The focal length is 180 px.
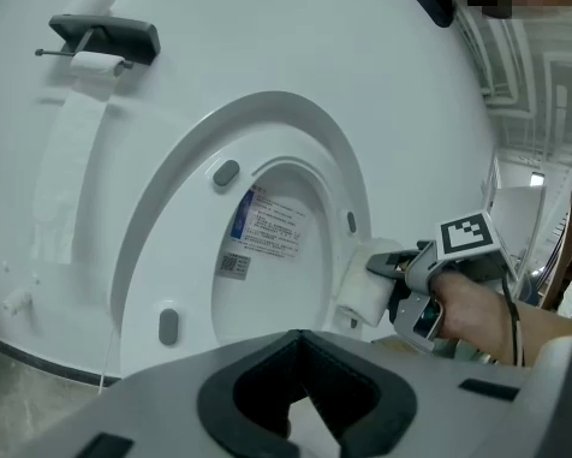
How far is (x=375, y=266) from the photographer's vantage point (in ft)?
0.82

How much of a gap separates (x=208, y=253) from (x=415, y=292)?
0.780ft

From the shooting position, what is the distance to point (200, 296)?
7.01 inches

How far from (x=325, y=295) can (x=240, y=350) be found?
12.93 inches

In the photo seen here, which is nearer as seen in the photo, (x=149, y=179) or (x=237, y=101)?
(x=149, y=179)

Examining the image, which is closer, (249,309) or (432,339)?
(432,339)

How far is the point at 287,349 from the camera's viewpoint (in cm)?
8.5

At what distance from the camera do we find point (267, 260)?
1.009 ft

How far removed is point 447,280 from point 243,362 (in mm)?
207

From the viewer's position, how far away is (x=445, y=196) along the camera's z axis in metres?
0.89

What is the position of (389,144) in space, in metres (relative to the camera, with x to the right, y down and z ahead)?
(0.379, -0.319, 0.585)

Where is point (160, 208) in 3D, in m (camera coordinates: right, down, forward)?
(-0.132, -0.023, 0.172)

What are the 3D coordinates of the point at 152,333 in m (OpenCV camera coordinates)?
(-0.138, 0.103, 0.144)

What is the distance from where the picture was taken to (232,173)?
20.6 centimetres

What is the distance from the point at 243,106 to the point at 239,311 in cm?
32.1

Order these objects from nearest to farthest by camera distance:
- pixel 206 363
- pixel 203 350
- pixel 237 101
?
1. pixel 206 363
2. pixel 203 350
3. pixel 237 101

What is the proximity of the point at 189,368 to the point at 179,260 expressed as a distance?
135 millimetres

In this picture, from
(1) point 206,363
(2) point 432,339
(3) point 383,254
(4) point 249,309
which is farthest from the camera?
(4) point 249,309

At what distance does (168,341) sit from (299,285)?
24.7 cm

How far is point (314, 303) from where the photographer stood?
36.4 cm

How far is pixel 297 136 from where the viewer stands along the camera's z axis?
32.3cm

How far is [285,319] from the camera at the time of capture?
0.33 metres

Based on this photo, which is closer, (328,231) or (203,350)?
(203,350)
